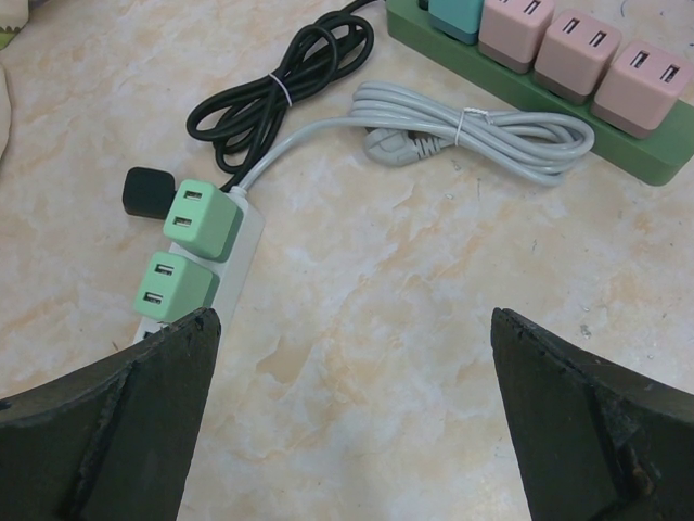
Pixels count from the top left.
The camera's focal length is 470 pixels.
### Suppose the white power strip gets nudged to the right in the picture; would it end up more centred?
Yes.

### If the white power strip and the plug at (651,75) traded places, would the white power strip end up to the right or left of the plug?
Right.

### Hit the plug sideways toward the farthest side edge of the frame. Which way is that, right or left?
Left.

